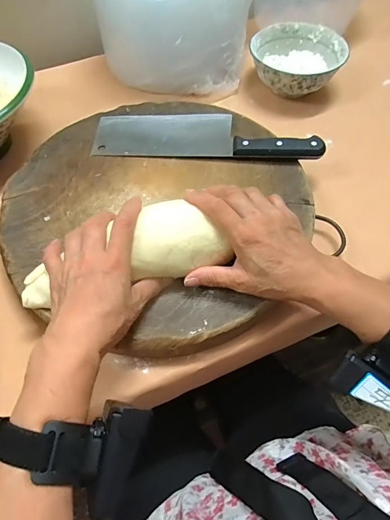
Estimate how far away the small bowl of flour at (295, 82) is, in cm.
56.5
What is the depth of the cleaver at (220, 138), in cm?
45.4
